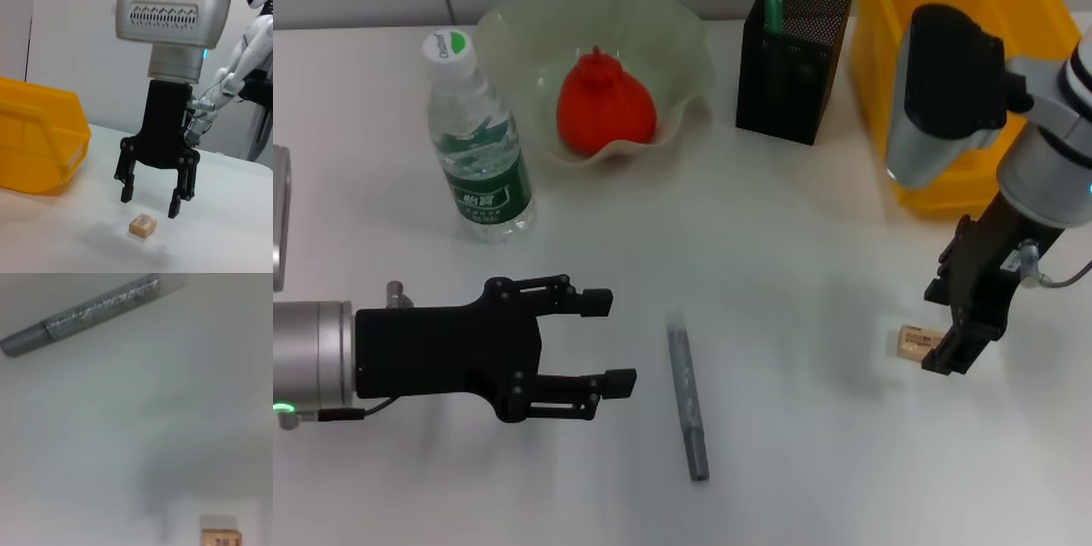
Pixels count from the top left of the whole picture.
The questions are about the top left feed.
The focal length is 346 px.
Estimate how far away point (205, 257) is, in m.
0.392
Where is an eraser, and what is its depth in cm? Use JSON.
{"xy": [143, 224], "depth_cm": 40.5}
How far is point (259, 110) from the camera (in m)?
1.995
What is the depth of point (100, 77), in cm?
83.0
